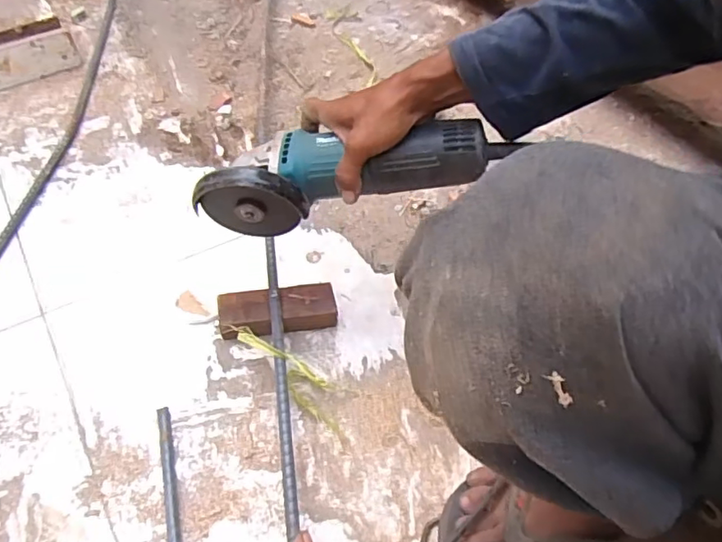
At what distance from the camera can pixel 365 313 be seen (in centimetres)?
66.1

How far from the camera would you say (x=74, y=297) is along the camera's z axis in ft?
2.115

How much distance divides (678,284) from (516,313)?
4.8cm

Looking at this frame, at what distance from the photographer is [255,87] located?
0.921 meters

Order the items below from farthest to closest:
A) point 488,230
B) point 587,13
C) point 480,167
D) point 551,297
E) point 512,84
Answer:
point 480,167
point 512,84
point 587,13
point 488,230
point 551,297

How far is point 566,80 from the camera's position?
17.38 inches

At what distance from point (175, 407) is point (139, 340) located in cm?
9.6

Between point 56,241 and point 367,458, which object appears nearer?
point 367,458

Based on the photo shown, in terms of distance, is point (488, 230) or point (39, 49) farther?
point (39, 49)

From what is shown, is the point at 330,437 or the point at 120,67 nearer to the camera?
the point at 330,437

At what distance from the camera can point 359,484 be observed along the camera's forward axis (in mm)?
539

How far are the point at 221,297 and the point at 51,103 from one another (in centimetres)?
52.0

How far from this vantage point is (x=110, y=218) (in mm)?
725

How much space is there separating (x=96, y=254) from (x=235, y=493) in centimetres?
34.9

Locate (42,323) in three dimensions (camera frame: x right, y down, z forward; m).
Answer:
(-0.359, 0.059, 0.621)

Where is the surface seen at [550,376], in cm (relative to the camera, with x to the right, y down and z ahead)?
(6.3, 3.5, 19.5)

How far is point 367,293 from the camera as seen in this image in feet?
2.230

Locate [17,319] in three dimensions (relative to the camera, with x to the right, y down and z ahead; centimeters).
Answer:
(-38.8, 5.4, 62.0)

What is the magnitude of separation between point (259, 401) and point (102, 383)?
167 millimetres

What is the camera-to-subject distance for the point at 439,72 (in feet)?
1.537

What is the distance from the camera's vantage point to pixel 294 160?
53.1 centimetres

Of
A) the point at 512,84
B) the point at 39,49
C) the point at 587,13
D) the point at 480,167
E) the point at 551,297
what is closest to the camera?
the point at 551,297

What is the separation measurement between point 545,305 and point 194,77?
0.880 meters
